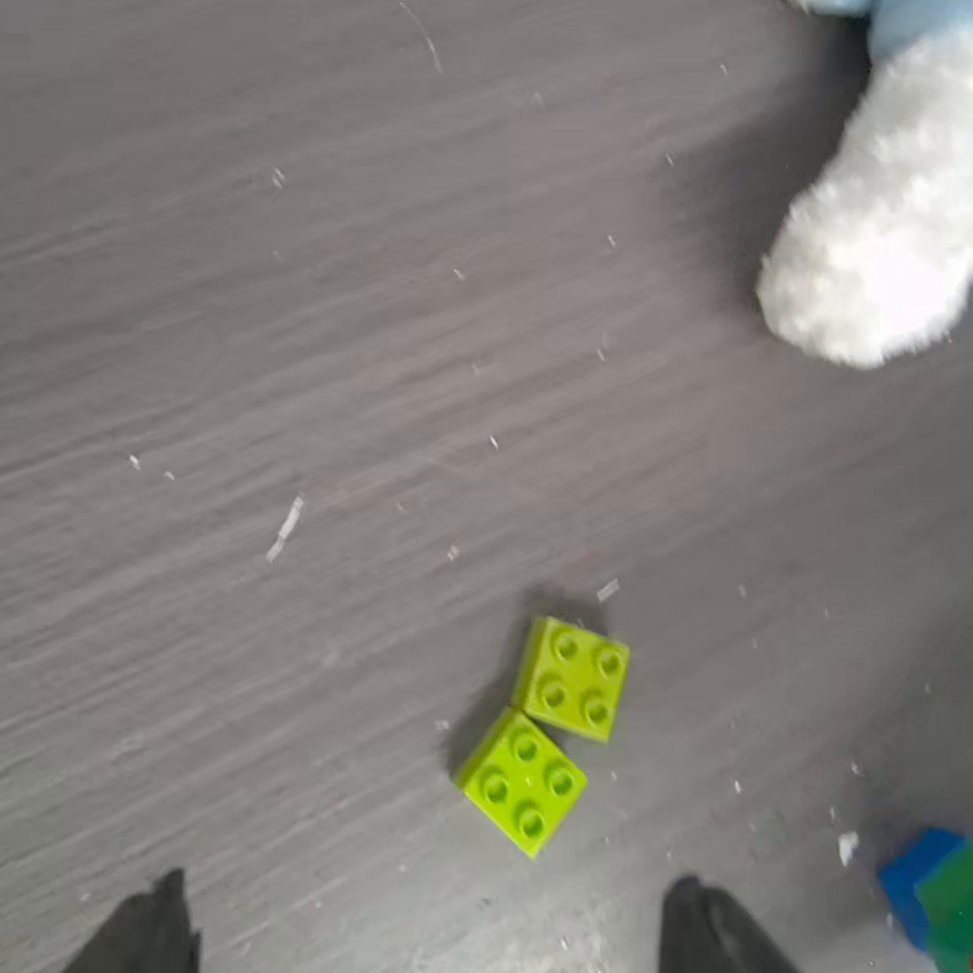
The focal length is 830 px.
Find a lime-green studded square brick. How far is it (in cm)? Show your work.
Pixel: (575, 667)
Endpoints: (523, 662), (619, 694)
Size in pixels = √((619 − 523)² + (694 − 662)²) = 101 px
Physical size ≈ 3.6 cm
Depth = focal length × physical size / size in pixels = 830 × 3.6 / 101 = 29.6 cm
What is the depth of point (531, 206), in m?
0.33
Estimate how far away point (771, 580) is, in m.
0.33
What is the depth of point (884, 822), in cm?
32.0
